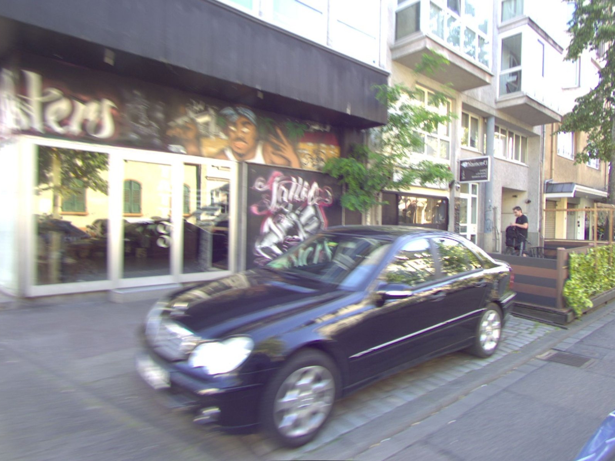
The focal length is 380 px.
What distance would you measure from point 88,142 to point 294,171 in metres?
3.84

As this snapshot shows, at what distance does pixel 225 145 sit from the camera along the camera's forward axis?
7364mm

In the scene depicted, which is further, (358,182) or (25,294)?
(358,182)

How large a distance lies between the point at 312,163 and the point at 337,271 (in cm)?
454

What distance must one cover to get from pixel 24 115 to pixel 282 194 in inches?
172

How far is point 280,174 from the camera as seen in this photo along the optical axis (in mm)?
7968

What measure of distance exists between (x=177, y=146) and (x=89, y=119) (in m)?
1.37

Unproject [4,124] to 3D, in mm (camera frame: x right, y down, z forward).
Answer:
(-4547, -1527, 5803)

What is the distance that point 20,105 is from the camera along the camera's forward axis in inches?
211

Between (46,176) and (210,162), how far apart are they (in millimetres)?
6372

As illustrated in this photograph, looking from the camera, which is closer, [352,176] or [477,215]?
[352,176]

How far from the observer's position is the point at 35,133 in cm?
547

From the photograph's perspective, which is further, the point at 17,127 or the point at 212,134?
the point at 212,134

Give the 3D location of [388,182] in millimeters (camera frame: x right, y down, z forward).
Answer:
(2020, -1162, 9470)

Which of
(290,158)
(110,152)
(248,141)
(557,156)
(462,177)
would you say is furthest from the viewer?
(557,156)

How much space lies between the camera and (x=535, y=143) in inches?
693

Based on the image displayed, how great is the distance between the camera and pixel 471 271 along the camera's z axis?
158 inches

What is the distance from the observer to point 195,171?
13.3 meters

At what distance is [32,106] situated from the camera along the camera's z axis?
17.9ft

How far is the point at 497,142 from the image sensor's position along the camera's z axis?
1605cm

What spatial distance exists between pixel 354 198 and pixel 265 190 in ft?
6.68

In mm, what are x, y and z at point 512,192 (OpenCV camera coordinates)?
(10029, -1778, 18419)

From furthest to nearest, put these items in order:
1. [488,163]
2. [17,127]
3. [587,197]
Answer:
[587,197] > [488,163] > [17,127]
